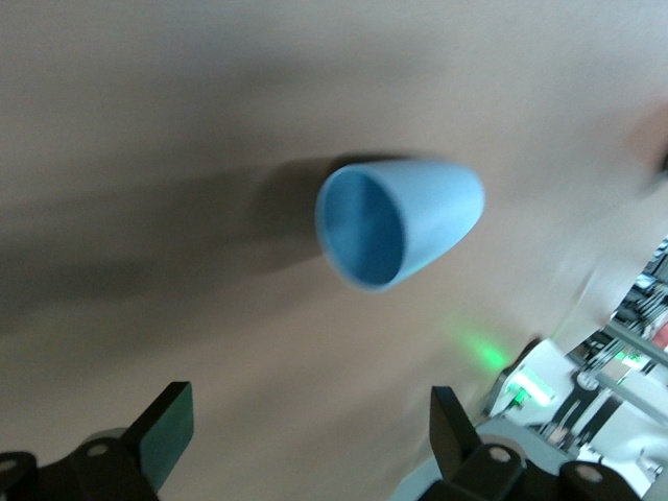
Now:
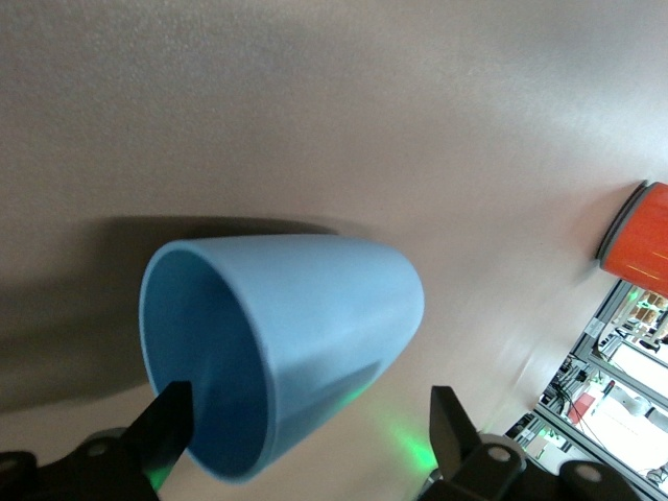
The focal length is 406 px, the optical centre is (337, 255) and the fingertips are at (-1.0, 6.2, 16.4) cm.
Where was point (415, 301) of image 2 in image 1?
[477, 201]
